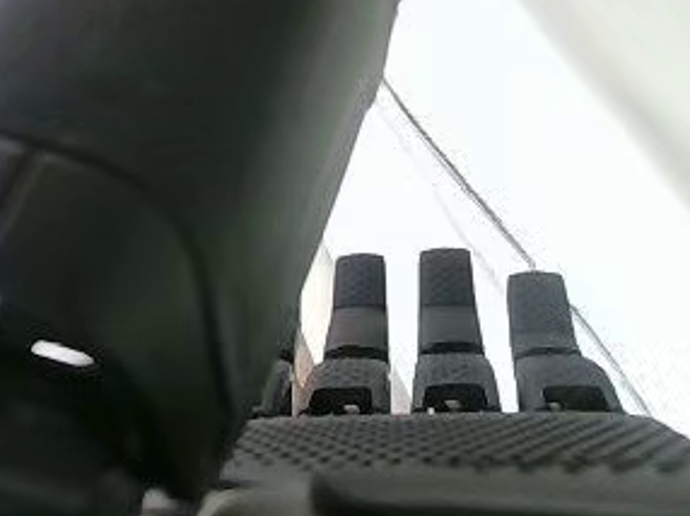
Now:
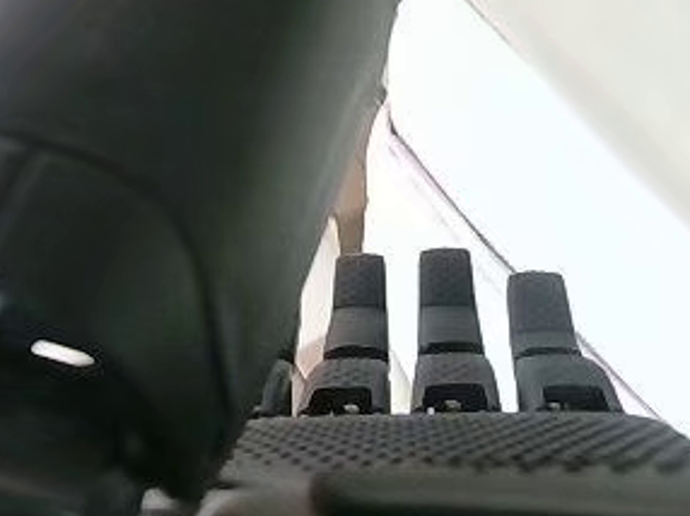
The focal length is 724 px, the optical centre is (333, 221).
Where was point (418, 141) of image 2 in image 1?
hidden
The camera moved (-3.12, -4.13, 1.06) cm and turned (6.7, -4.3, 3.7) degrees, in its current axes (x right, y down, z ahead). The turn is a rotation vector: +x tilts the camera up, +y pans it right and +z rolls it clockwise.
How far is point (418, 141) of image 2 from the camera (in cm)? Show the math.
In image 1: hidden, so can't triangulate
Depth ~ 78.9 cm
